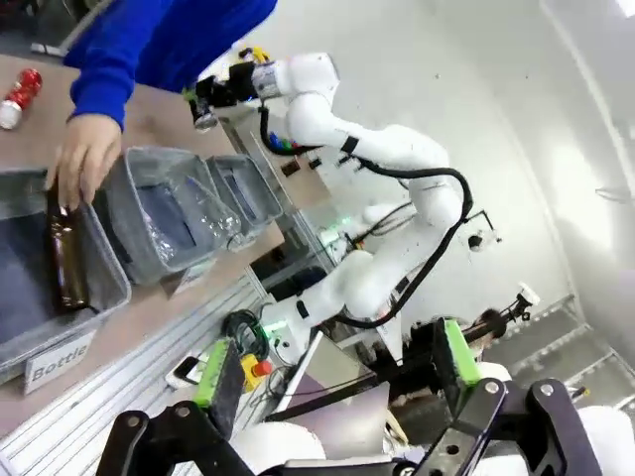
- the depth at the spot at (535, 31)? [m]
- 1.856 m.
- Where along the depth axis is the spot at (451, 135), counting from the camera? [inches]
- 122.3 in.
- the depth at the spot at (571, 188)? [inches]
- 99.2 in.
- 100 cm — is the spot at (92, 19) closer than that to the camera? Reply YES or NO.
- NO.
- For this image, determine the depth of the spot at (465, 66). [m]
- 2.901 m.
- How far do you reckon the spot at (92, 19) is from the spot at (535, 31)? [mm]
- 2948 mm.
